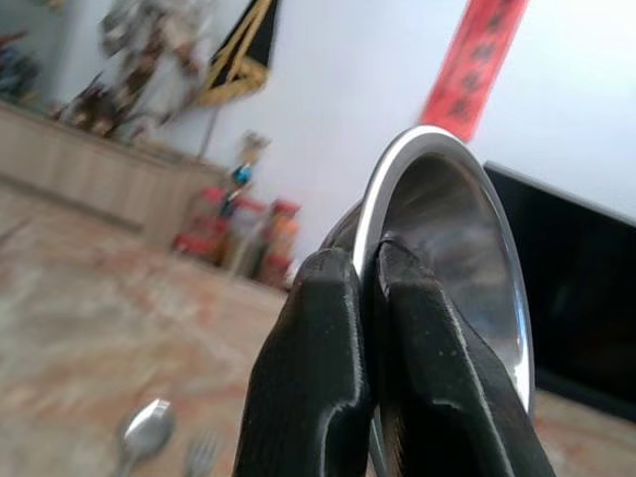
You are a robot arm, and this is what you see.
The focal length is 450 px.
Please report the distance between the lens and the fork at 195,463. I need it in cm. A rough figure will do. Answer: Roughly 37 cm.
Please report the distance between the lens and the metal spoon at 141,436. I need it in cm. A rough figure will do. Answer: Roughly 36 cm.
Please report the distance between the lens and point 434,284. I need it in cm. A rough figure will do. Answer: Roughly 8 cm.
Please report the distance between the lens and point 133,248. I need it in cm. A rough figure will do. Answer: Roughly 90 cm.
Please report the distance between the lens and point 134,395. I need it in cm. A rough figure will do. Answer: Roughly 44 cm.
